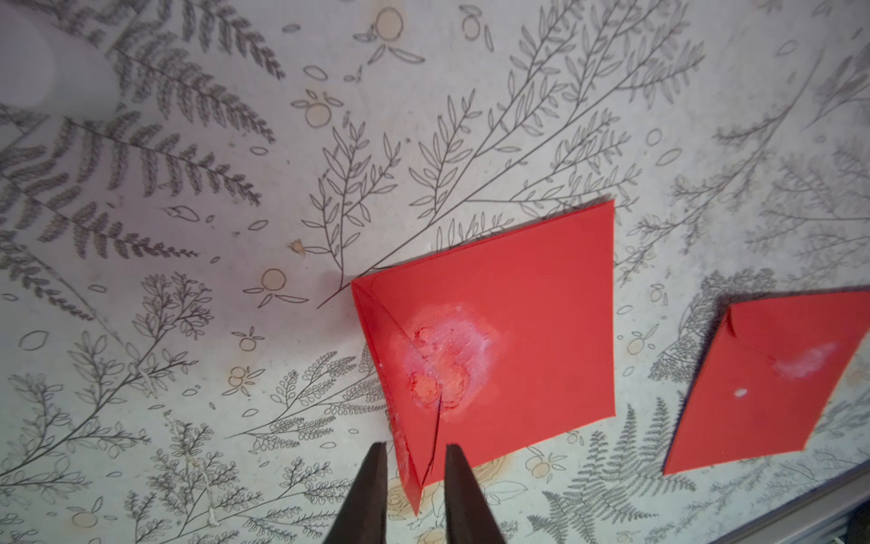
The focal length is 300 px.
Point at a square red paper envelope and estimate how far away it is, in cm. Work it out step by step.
Position in the image: (487, 322)
Opposite edges: (385, 395), (611, 326)
Apparent size = sqrt((611 - 385)^2 + (395 - 326)^2) = 236 px
True size: about 10.8 cm
Depth = focal length * true size / apparent size = 300 * 10.8 / 236 = 13.7 cm
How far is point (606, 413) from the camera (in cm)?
16.0
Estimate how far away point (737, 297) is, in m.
0.151
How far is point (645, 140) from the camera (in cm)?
11.6
